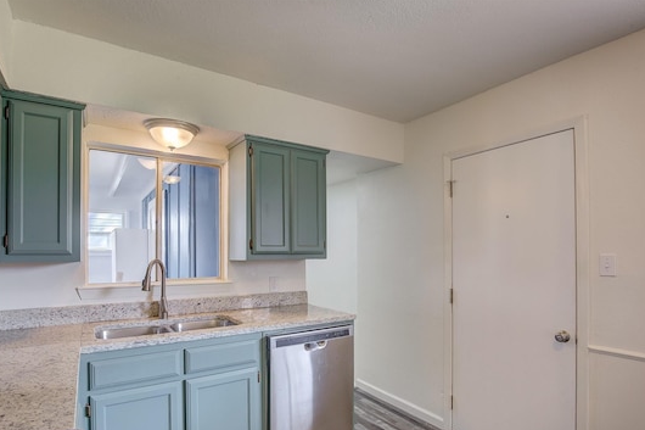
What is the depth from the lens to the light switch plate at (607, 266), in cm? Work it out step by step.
Edge pixels: (607, 253), (607, 277)
True size parallel to the image plane ~ 12.4 cm
Size in pixels = 277 - 253 = 24 px
Focal length ~ 360 px
Depth = focal length * true size / size in pixels = 360 * 12.4 / 24 = 186.0 cm
